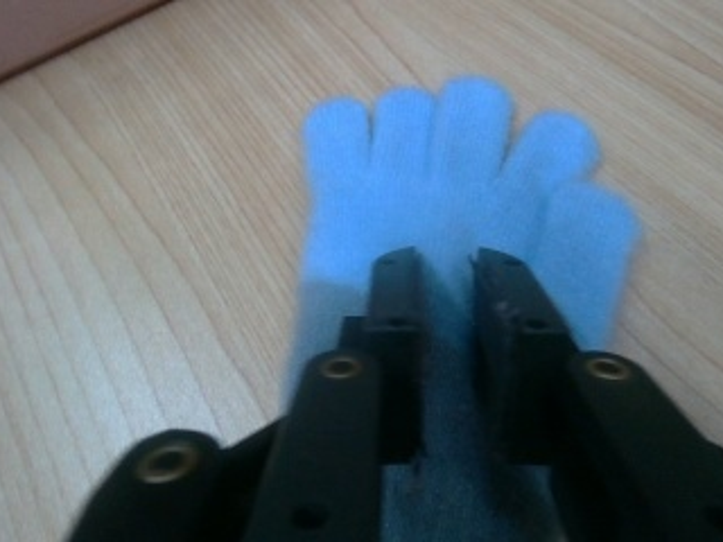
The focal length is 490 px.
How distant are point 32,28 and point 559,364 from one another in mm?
186

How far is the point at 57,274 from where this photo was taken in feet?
0.443

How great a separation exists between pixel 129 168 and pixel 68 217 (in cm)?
2.2

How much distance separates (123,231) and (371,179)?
0.236ft

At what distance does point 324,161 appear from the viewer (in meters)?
0.130

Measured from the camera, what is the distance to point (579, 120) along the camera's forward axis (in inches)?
5.21

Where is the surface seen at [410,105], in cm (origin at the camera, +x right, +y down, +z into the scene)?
(1.3, -4.4, 12.8)

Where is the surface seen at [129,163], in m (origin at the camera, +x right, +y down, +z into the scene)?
(-0.068, -0.032, 0.150)

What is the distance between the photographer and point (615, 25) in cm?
14.9

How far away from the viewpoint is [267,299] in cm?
12.3

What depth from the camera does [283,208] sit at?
0.134 meters

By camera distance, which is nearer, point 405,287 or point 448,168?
point 405,287

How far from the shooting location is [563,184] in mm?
104

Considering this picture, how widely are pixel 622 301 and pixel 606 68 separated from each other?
8.1 centimetres

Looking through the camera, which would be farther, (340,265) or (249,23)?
(249,23)

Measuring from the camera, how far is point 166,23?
178 mm

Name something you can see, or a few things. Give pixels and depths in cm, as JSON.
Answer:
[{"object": "blue glove", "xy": [450, 204], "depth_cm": 10.6}]
